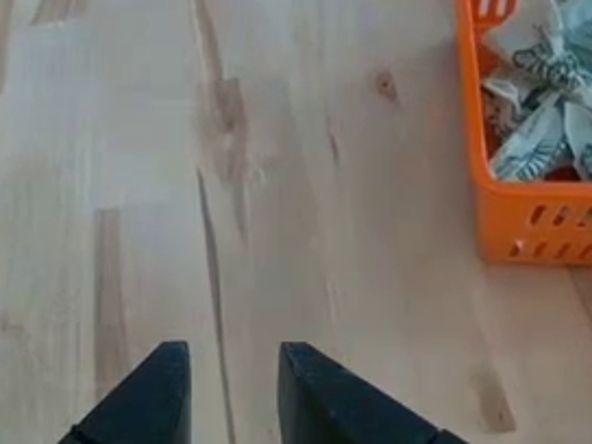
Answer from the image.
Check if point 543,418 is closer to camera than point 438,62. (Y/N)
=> Y
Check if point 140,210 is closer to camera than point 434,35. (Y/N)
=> Y
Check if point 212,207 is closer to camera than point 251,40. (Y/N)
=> Y
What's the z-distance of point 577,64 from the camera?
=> 27.3 cm
